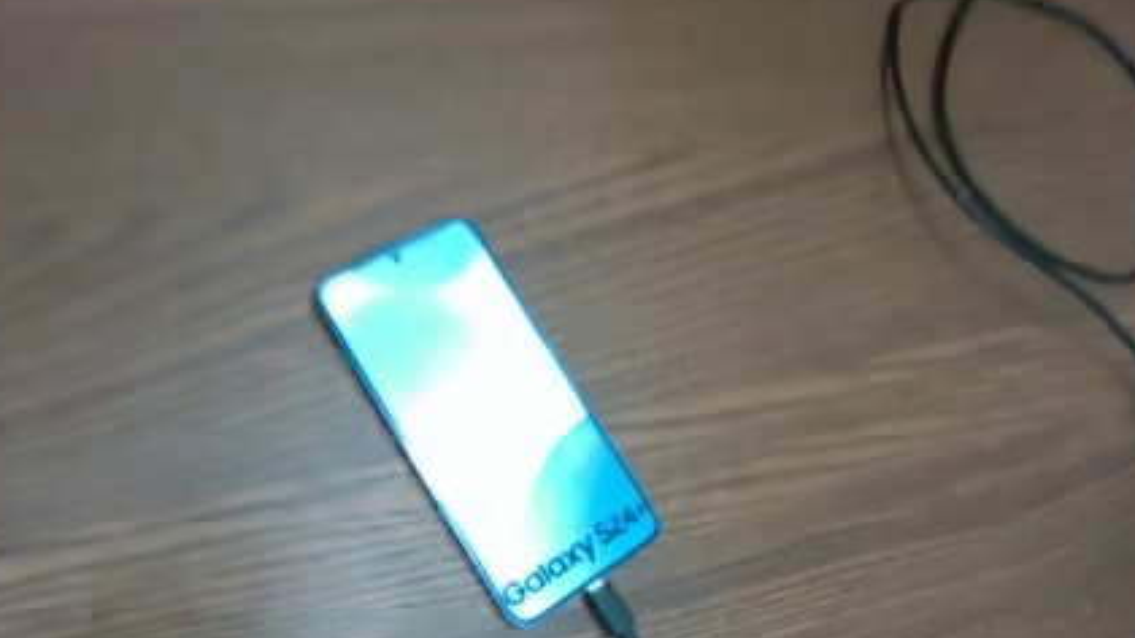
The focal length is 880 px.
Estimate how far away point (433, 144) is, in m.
0.39
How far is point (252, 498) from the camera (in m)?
0.33
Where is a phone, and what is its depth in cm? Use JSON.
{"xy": [498, 431], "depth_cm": 35.4}
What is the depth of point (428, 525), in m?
0.34
